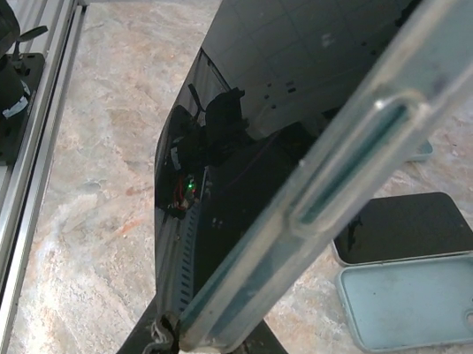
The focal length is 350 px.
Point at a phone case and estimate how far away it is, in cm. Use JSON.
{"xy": [400, 305], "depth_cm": 31.9}
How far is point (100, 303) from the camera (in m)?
0.317
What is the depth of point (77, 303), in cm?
31.7
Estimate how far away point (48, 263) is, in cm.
33.8
